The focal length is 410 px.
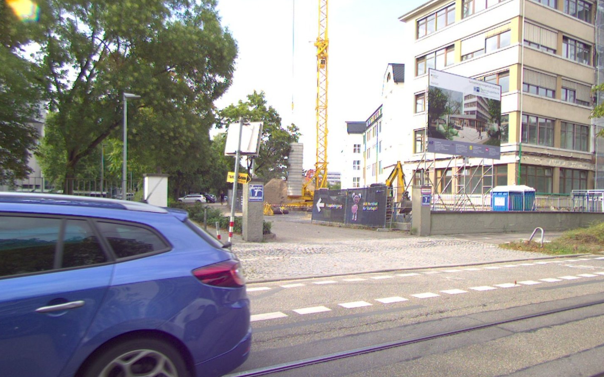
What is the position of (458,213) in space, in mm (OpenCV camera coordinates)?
(6850, 1070, 18122)

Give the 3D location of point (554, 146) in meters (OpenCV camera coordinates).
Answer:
(22.96, -3.64, 37.98)

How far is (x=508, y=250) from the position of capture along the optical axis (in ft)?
43.2

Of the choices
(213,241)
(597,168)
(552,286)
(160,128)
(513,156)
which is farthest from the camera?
(597,168)

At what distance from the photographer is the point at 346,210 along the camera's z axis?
2152cm

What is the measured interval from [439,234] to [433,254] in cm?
491

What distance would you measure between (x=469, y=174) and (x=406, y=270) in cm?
3586

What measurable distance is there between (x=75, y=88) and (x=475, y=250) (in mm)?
15973

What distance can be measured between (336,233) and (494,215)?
28.1 feet

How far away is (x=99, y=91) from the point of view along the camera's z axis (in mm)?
15425

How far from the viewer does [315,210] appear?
24.2 meters

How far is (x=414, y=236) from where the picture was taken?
50.4 feet

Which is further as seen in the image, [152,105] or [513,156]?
[513,156]

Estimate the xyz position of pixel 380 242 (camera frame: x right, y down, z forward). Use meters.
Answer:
(2.59, 1.71, 13.56)

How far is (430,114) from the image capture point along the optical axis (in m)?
18.0

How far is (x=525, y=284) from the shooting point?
24.5ft

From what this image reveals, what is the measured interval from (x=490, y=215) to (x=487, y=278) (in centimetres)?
1249

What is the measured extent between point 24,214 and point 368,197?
18153 mm

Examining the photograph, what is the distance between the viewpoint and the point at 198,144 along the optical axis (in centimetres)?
1921

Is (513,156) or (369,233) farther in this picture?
(513,156)

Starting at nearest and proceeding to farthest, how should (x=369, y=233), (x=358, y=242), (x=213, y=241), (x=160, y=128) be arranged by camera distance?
(x=213, y=241), (x=358, y=242), (x=369, y=233), (x=160, y=128)

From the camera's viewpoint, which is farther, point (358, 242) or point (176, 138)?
point (176, 138)

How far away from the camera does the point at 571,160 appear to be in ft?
130
